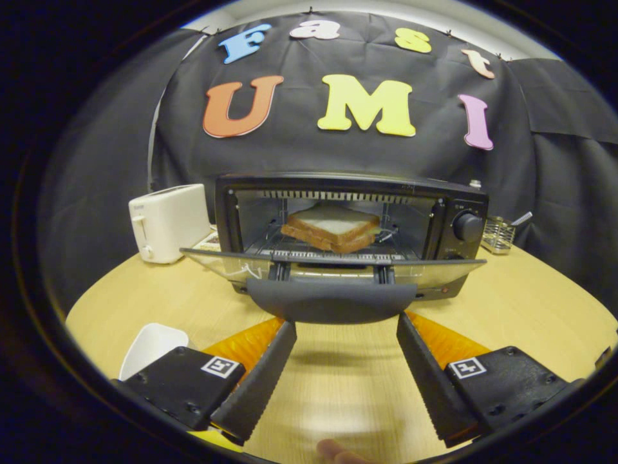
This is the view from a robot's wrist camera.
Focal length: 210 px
**how far away is pixel (472, 350) from the camera in this shot
Options: 3.3 cm | 1.7 cm | 6.5 cm**
6.5 cm

**Is pixel (222, 155) nearer than 100 cm to the camera or not?
Options: No | Yes**
Yes

**Depth to pixel (403, 131), please.
Options: 60.3 cm | 25.1 cm | 38.9 cm**
60.3 cm

**From the camera's point of view, is pixel (460, 244) more than 30 cm away?
Options: Yes | No**
No

**From the camera's point of view, is pixel (458, 178) more than 150 cm away?
Options: Yes | No**
No

**Not the pixel distance, the real one: how far is pixel (403, 131) from pixel (460, 244)?
Options: 160.7 cm | 59.6 cm | 263.9 cm | 97.8 cm**
59.6 cm

**If I'm looking through this camera, how far away is pixel (363, 394)?
Options: 13.1 cm | 23.3 cm**
13.1 cm

